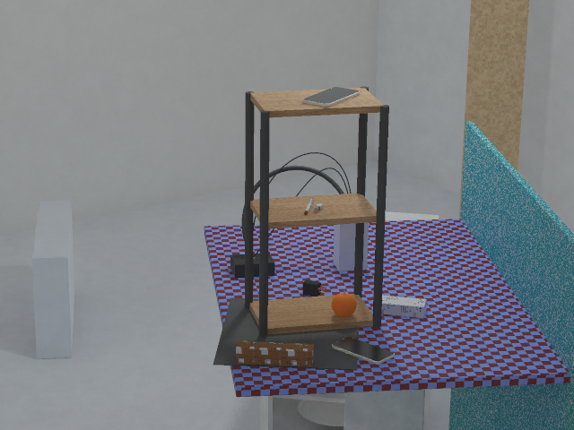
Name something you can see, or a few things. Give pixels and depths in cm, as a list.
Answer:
- box [274, 354]: 342.6 cm
- phone [331, 97]: 351.9 cm

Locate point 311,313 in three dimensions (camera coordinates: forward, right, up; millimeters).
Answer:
(3699, 63, -250)

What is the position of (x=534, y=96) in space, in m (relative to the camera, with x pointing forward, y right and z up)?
(6.716, 1.147, 0.550)

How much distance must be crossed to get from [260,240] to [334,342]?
315mm

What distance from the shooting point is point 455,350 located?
353.7cm

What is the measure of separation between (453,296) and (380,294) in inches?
12.36

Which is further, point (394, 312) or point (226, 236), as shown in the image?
point (226, 236)

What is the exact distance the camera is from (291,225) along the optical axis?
11.570 feet

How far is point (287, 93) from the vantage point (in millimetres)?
3579

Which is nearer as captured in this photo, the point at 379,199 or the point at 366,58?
the point at 379,199

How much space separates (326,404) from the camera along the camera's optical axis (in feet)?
16.412

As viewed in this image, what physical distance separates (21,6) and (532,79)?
2342 millimetres

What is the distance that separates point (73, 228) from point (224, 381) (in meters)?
1.773

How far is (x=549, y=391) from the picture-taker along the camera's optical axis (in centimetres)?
359.9

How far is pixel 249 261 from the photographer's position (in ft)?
12.201

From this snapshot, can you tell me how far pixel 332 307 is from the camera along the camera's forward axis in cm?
366.7

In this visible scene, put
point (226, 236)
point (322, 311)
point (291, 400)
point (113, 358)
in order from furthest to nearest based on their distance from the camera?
1. point (113, 358)
2. point (291, 400)
3. point (226, 236)
4. point (322, 311)

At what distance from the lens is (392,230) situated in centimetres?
435.5
